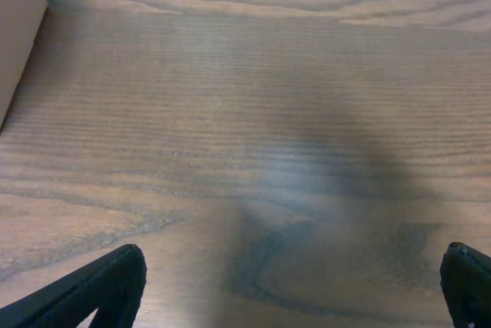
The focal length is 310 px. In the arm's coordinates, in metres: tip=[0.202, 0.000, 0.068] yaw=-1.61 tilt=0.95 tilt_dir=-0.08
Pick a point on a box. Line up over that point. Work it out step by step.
Box: at (19, 3)
Spot straight below the gripper: (280, 295)
Offset right in the image ~ -0.194 m
Offset up in the image ~ 0.188 m
Image right, in the arm's axes = (cos(yaw), sin(yaw)) = (cos(-1.61), sin(-1.61)) = (-0.039, -0.999)
Image up, in the arm's axes = (-sin(yaw), cos(yaw)) = (0.999, -0.039)
Move = offset right * image right + offset up * image up = -0.194 * (-0.039, -0.999) + 0.188 * (0.999, -0.039) = (0.195, 0.186) m
Goal = tip + move = (0.202, 0.000) + (0.195, 0.186) = (0.397, 0.186) m
Length of the move = sqrt(0.195**2 + 0.186**2) = 0.269 m
Already lined up (within 0.02 m)? 0.269 >= 0.02, so no
